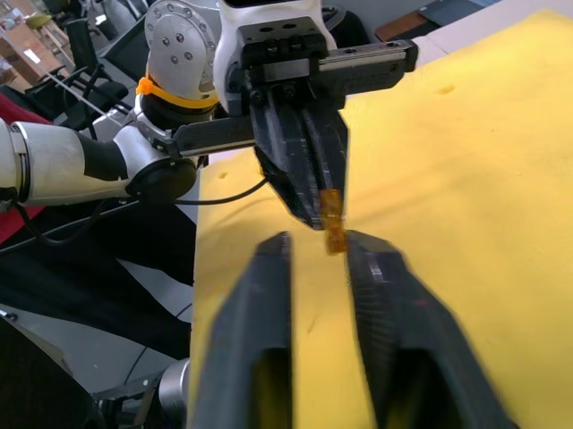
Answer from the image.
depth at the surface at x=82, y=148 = 29.3 cm
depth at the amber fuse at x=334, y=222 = 10.1 cm
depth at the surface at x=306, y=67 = 14.2 cm
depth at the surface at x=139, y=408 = 39.3 cm
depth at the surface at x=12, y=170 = 25.6 cm
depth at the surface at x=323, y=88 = 15.1 cm
